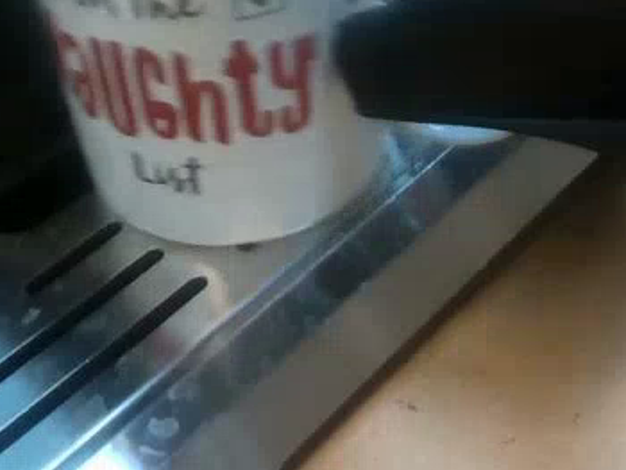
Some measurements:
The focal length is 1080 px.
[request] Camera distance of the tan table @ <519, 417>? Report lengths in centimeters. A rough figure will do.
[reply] roughly 29 centimeters
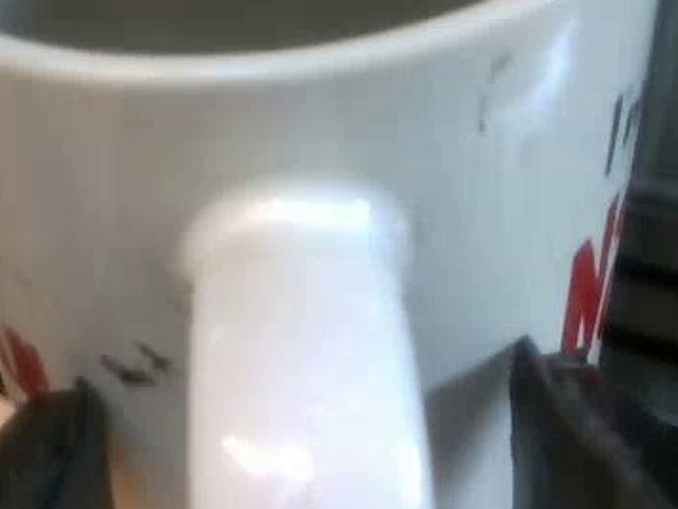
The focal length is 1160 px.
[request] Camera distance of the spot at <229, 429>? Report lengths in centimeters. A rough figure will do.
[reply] roughly 9 centimeters
